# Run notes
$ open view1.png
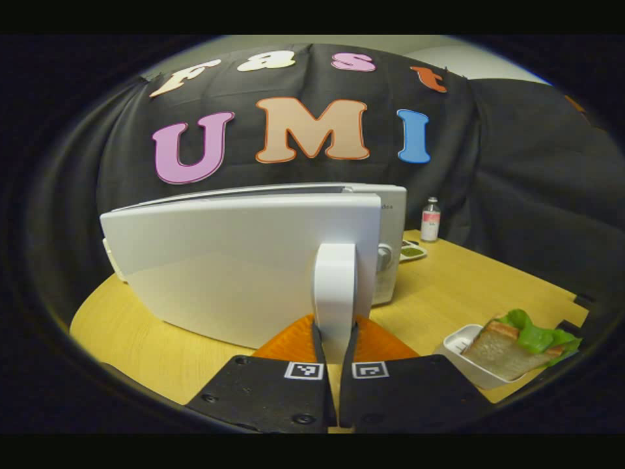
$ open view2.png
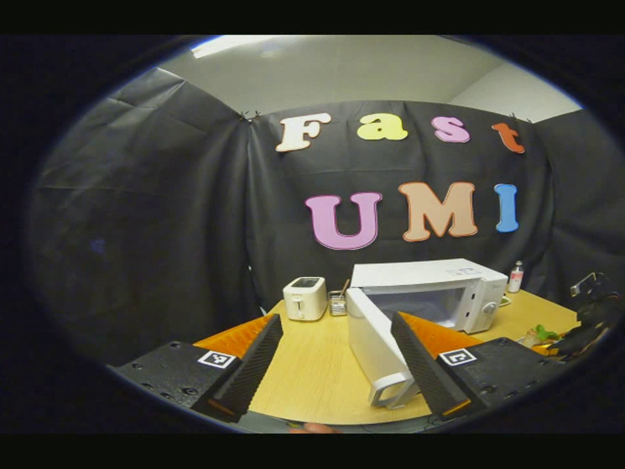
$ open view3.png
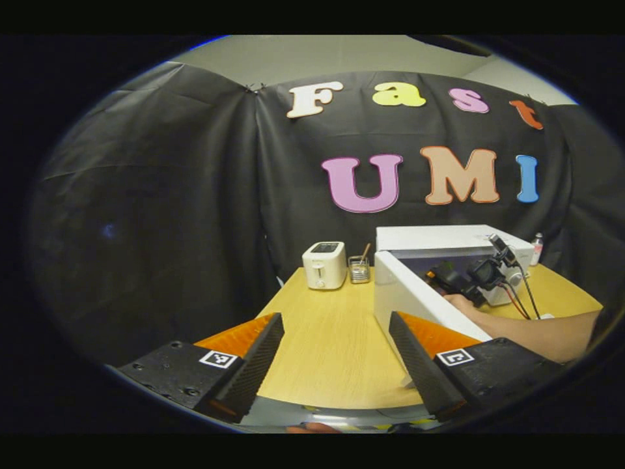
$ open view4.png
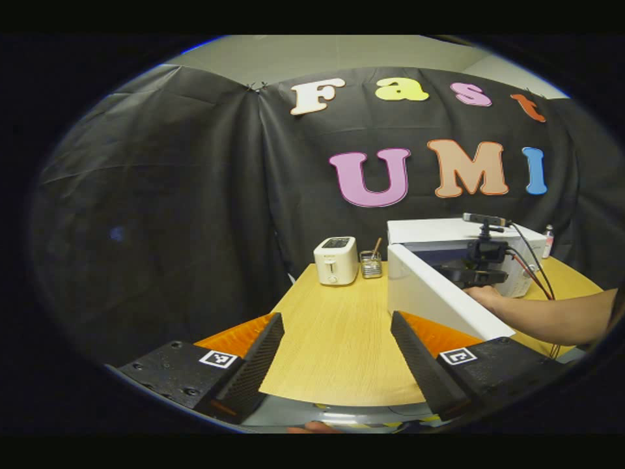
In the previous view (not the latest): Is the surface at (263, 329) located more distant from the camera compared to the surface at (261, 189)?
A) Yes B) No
B) No
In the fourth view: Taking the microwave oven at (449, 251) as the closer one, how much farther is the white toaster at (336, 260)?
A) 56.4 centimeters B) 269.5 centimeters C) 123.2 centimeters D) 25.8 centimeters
D) 25.8 centimeters
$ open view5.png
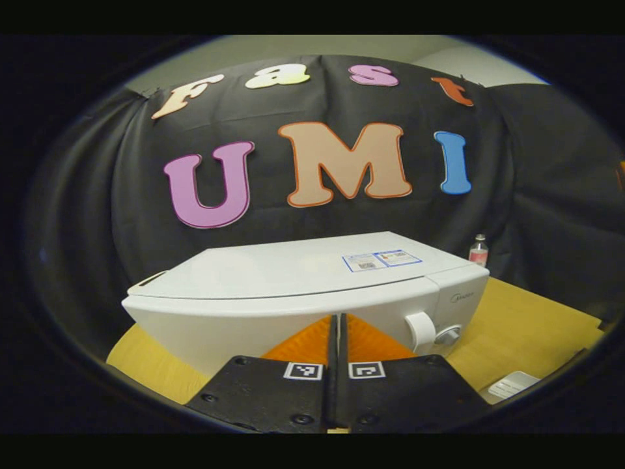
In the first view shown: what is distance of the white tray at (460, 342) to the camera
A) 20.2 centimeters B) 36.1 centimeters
A) 20.2 centimeters
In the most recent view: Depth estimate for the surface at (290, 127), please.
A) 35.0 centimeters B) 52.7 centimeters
B) 52.7 centimeters
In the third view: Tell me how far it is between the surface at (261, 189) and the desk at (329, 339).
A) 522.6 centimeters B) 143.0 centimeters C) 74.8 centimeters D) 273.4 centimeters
C) 74.8 centimeters
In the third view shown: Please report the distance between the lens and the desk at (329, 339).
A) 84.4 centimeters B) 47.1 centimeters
B) 47.1 centimeters
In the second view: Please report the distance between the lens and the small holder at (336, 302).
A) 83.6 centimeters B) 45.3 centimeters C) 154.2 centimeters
A) 83.6 centimeters
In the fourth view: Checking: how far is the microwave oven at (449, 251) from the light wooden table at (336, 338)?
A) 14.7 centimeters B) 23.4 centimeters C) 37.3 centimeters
C) 37.3 centimeters
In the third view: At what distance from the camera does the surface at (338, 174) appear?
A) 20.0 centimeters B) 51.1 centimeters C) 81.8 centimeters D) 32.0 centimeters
C) 81.8 centimeters
